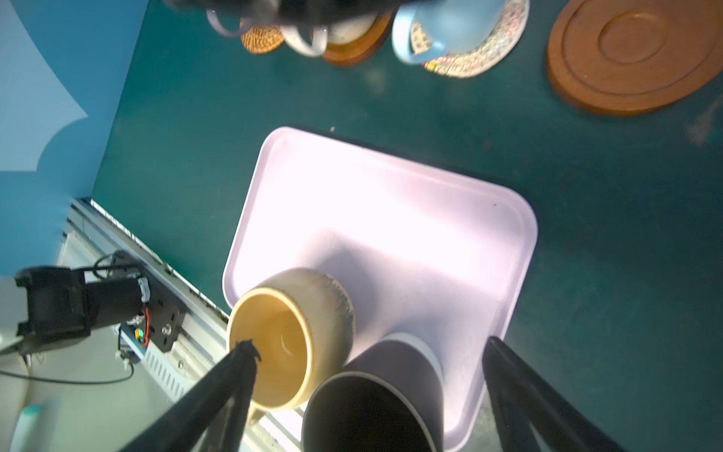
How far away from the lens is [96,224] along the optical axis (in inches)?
19.07

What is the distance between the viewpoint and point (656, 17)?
19.0 centimetres

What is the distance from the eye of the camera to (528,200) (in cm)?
21.7

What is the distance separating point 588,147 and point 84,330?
56.9 centimetres

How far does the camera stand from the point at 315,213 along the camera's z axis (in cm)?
29.6

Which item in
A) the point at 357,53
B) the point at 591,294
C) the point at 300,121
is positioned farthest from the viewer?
the point at 300,121

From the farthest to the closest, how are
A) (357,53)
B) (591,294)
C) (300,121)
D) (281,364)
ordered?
1. (300,121)
2. (357,53)
3. (281,364)
4. (591,294)

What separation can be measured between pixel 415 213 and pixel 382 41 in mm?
183

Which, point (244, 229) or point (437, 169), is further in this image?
point (244, 229)

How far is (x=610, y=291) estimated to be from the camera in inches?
7.52

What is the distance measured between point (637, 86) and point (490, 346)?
0.751 feet

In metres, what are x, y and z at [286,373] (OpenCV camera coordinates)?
(-0.067, 0.134, 0.221)

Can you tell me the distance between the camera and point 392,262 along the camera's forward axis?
255 millimetres

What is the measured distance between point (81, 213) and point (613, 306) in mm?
817

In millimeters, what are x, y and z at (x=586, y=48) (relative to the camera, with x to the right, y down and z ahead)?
(180, -120, 204)

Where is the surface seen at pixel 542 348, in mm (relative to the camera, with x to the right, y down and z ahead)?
(144, 105, 203)

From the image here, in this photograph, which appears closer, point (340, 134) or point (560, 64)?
point (560, 64)

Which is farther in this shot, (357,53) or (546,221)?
(357,53)

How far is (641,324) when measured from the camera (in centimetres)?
18.3

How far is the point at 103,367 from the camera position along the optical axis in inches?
16.92

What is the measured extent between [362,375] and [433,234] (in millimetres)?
132

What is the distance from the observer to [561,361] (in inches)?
7.80

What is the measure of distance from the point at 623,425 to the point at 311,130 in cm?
36.6
